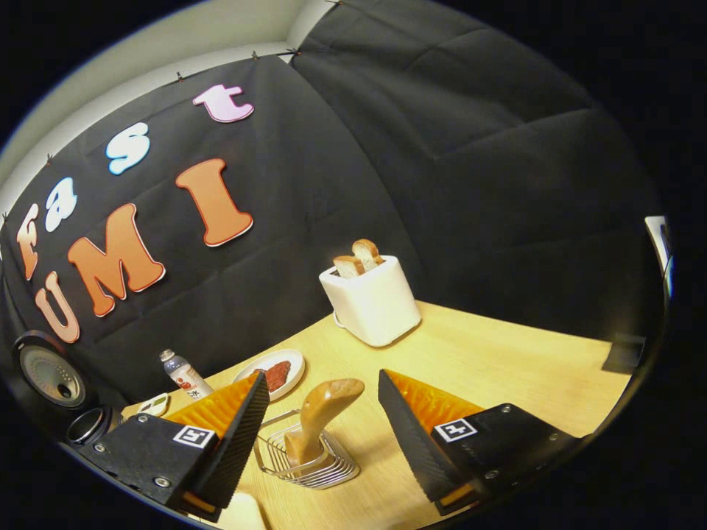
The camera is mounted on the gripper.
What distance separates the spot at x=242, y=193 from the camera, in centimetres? roughly 64.1 cm
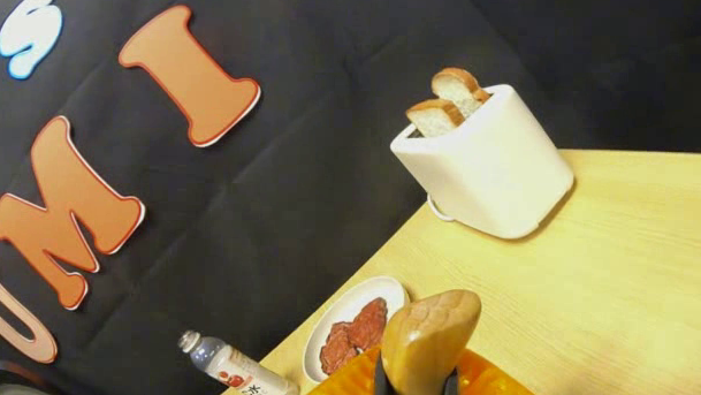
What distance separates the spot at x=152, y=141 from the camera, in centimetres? roughly 61.4 cm
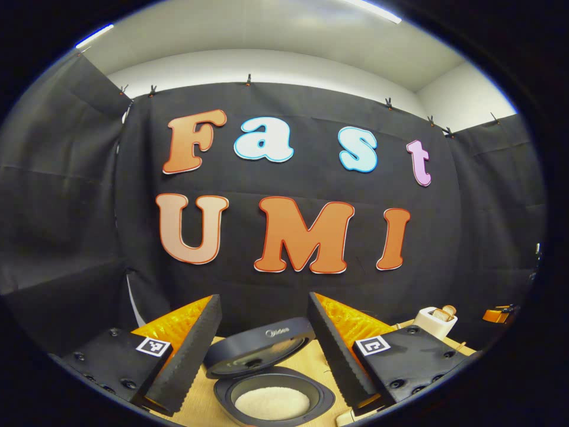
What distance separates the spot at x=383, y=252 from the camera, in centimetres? roughly 73.2 cm
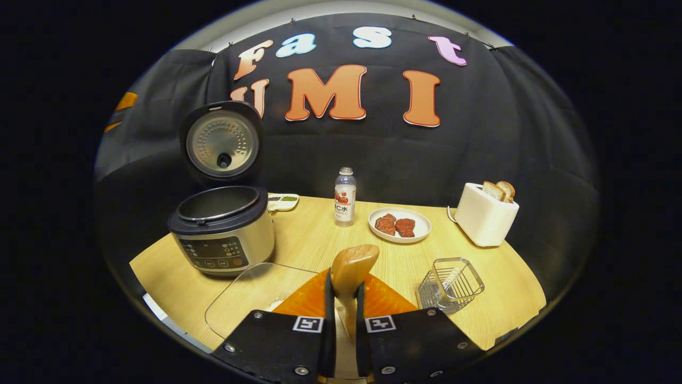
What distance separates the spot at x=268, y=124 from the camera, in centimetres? roughly 70.5 cm
